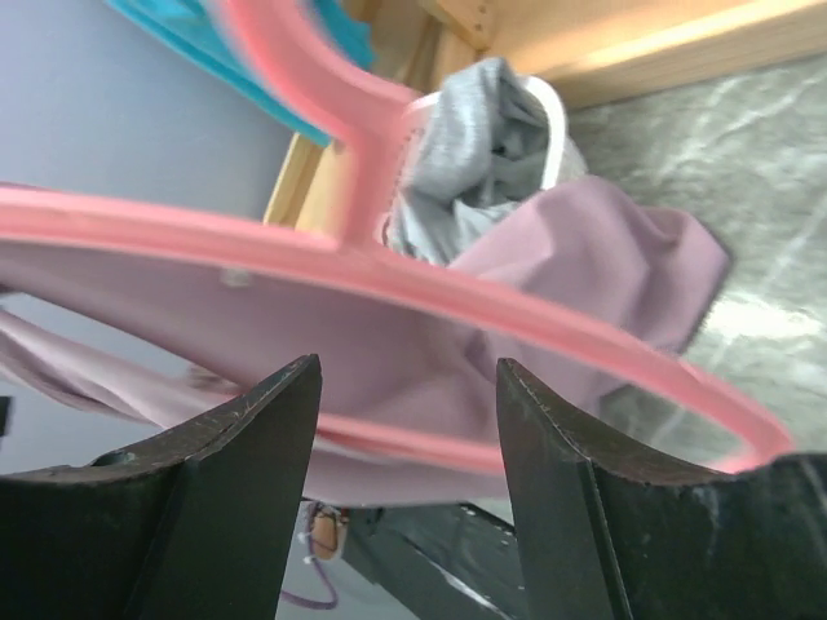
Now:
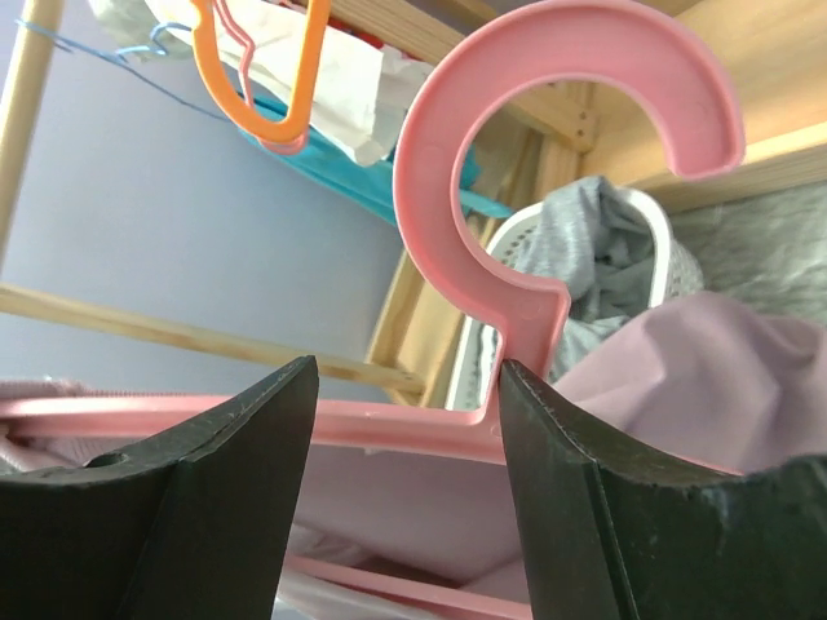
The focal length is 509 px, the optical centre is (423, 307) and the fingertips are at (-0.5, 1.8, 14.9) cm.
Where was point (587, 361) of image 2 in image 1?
[481, 241]
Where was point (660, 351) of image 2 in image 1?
[550, 231]
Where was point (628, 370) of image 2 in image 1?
[520, 247]
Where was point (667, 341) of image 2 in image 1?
[556, 222]
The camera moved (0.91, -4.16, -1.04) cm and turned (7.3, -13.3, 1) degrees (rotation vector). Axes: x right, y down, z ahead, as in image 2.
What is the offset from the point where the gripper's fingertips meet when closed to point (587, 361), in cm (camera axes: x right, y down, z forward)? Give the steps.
Match in image 1: (481, 241)
Lens distortion: small
With the camera's turn undone = (481, 241) rotated by (-7.3, 13.3, -1) degrees = (605, 303)
Parallax in y = 303 − 361 = -58 px
Pixels from centre = 303 − 307 = -4 px
Depth = (focal length × move down − pixels from centre × move ahead) ÷ parallax = (509 × (-4.16) − (-4) × (-1.04)) ÷ (-58) = (-2117.44 − 4.16) ÷ (-58) = -2121.6 ÷ (-58) = 36.6 cm
Right of the camera = (x − centre x) × depth ÷ focal length = (587 − 423) × 36.6 ÷ 509 = 11.8 cm
Down from the camera = (y − centre y) × depth ÷ focal length = (361 − 307) × 36.6 ÷ 509 = 3.9 cm
From the fingertips = (right, down, depth) − fingertips = (11.8, 3.9, 36.6) − (-0.5, 1.8, 14.9) = (12.3, 2.1, 21.7) cm
Would closing now pinch that exact spot? no
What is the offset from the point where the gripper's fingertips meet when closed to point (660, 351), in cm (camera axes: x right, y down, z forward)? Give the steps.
Match in image 1: (550, 231)
Lens distortion: small
With the camera's turn undone = (550, 231) rotated by (-7.3, 13.3, -1) degrees = (683, 289)
Parallax in y = 289 − 351 = -62 px
Pixels from centre = 289 − 307 = -18 px
Depth = (focal length × move down − pixels from centre × move ahead) ÷ parallax = (509 × (-4.16) − (-18) × (-1.04)) ÷ (-62) = (-2117.44 − 18.72) ÷ (-62) = -2136.16 ÷ (-62) = 34.5 cm
Right of the camera ≈ 16.2 cm
Down from the camera ≈ 3.1 cm
From the fingertips = (right, down, depth) − fingertips = (16.2, 3.1, 34.5) − (-0.5, 1.8, 14.9) = (16.7, 1.3, 19.6) cm
Would closing now pinch that exact spot? no
